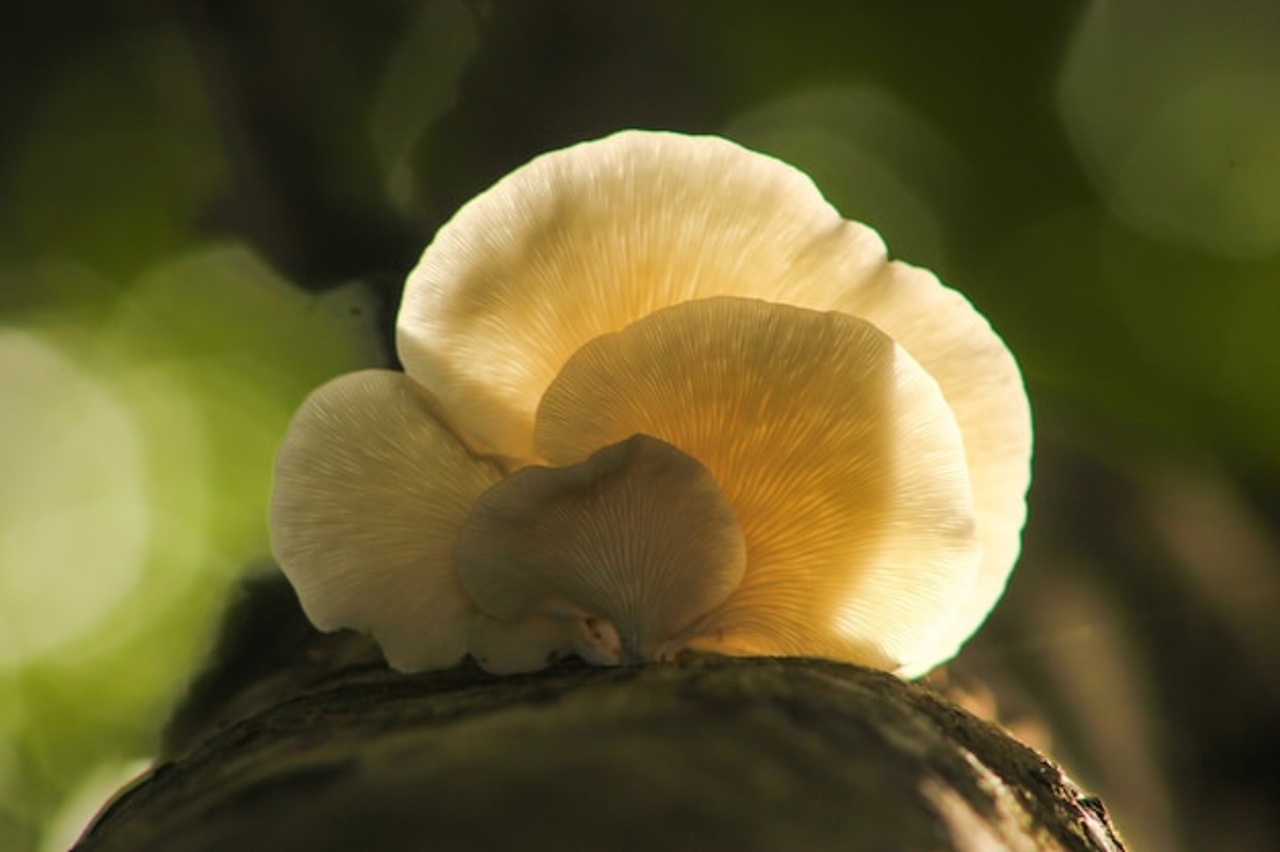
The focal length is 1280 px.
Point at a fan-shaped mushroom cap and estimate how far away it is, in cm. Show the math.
Location: (679, 254)
Edges: (446, 229), (1023, 395)
Apparent span = √((1023 − 446)² + (395 − 229)²) = 600 px
Actual span ≈ 8.3 cm
Distance = focal length × actual span / apparent span = 1280 × 8.3 / 600 = 17.7 cm
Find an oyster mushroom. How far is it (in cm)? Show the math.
Location: (665, 432)
Edges: (285, 450), (1027, 413)
Apparent span = √((1027 − 285)² + (450 − 413)²) = 743 px
Actual span ≈ 10.1 cm
Distance = focal length × actual span / apparent span = 1280 × 10.1 / 743 = 17.4 cm
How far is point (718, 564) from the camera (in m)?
0.168
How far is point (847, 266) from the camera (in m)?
0.175
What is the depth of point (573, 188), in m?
0.171
